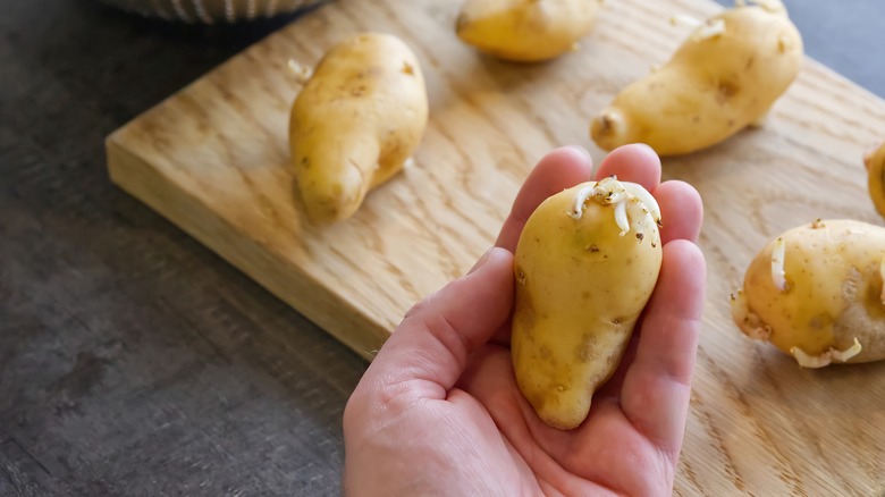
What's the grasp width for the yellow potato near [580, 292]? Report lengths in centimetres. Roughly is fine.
~4 cm
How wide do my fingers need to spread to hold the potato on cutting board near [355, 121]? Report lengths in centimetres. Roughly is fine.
~5 cm
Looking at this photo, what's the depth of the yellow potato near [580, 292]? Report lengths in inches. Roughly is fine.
~20 in
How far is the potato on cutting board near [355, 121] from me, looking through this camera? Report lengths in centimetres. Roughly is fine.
~61 cm
